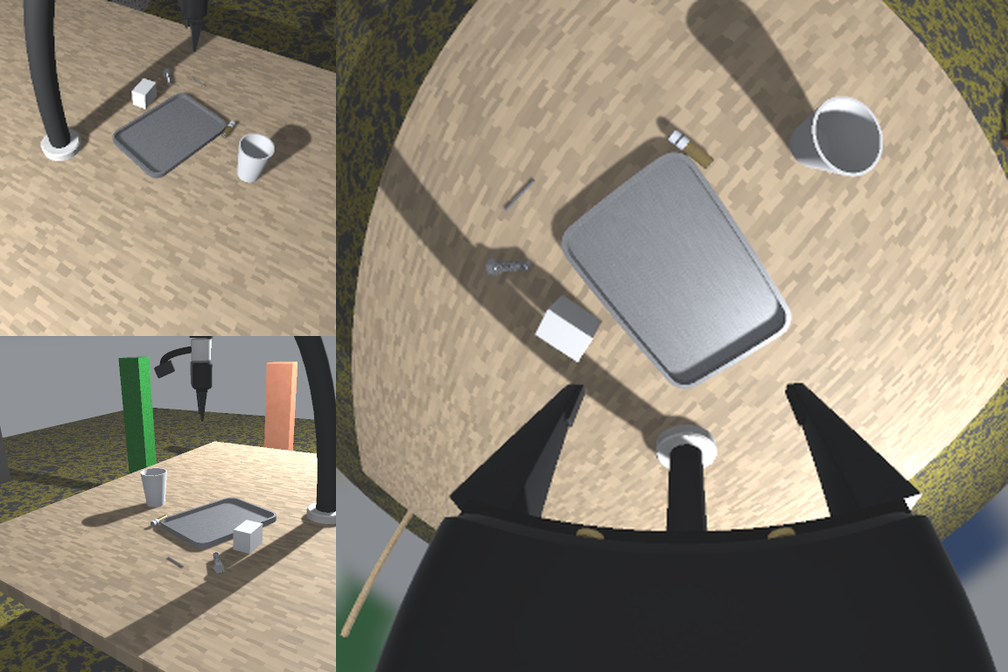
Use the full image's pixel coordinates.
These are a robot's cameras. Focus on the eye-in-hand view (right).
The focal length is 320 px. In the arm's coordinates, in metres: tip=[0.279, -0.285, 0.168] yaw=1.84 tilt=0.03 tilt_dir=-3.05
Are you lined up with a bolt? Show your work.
Bolt: pixel (507, 265)
Going straight down, the gripper lands at: (683, 249)
Gap right in the picture: about -0.208 m
Gap up in the picture: about -0.009 m
Picture right, in the arm's axes = (cos(yaw), sin(yaw)) = (cos(1.84), sin(1.84)) = (-0.266, 0.964)
Picture up, in the arm's axes = (-sin(yaw), cos(yaw)) = (-0.964, -0.266)
Move = gap right * picture right + gap up * picture up = -0.208 * (-0.266, 0.964) + (-0.009) * (-0.964, -0.266) = (0.064, -0.198) m
Goal = tip + move = (0.279, -0.285) + (0.064, -0.198) = (0.343, -0.483) m
Distance to move = sqrt(0.064^2 + (-0.198)^2) = 0.208 m
Lined up (within 0.02 m)? 0.208 >= 0.02, so no
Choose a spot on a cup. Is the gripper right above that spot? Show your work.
Cup: pixel (839, 138)
Going straight down, the gripper lands at: (683, 249)
Gap right in the picture: about 0.165 m
Gap up in the picture: about 0.129 m
Picture right, in the arm's axes = (cos(yaw), sin(yaw)) = (cos(1.84), sin(1.84)) = (-0.266, 0.964)
Picture up, in the arm's axes = (-sin(yaw), cos(yaw)) = (-0.964, -0.266)
Move = gap right * picture right + gap up * picture up = 0.165 * (-0.266, 0.964) + 0.129 * (-0.964, -0.266) = (-0.168, 0.125) m
Goal = tip + move = (0.279, -0.285) + (-0.168, 0.125) = (0.111, -0.160) m
Distance to move = sqrt((-0.168)^2 + 0.125^2) = 0.209 m
Lined up (within 0.02 m)? 0.209 >= 0.02, so no
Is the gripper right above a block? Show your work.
Block: pixel (568, 328)
Going straight down, the gripper lands at: (683, 249)
Gap right in the picture: about -0.125 m
Gap up in the picture: about -0.073 m
Picture right, in the arm's axes = (cos(yaw), sin(yaw)) = (cos(1.84), sin(1.84)) = (-0.266, 0.964)
Picture up, in the arm's axes = (-sin(yaw), cos(yaw)) = (-0.964, -0.266)
Move = gap right * picture right + gap up * picture up = -0.125 * (-0.266, 0.964) + (-0.073) * (-0.964, -0.266) = (0.104, -0.101) m
Goal = tip + move = (0.279, -0.285) + (0.104, -0.101) = (0.383, -0.386) m
Distance to move = sqrt(0.104^2 + (-0.101)^2) = 0.145 m
Lined up (within 0.02 m)? 0.145 >= 0.02, so no
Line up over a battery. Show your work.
Battery: pixel (692, 148)
Going straight down, the gripper lands at: (683, 249)
Gap right in the picture: about 0.010 m
Gap up in the picture: about 0.108 m
Picture right, in the arm's axes = (cos(yaw), sin(yaw)) = (cos(1.84), sin(1.84)) = (-0.266, 0.964)
Picture up, in the arm's axes = (-sin(yaw), cos(yaw)) = (-0.964, -0.266)
Move = gap right * picture right + gap up * picture up = 0.010 * (-0.266, 0.964) + 0.108 * (-0.964, -0.266) = (-0.107, -0.019) m
Goal = tip + move = (0.279, -0.285) + (-0.107, -0.019) = (0.172, -0.304) m
Distance to move = sqrt((-0.107)^2 + (-0.019)^2) = 0.109 m
Already lined up (within 0.02 m)? 0.109 >= 0.02, so no
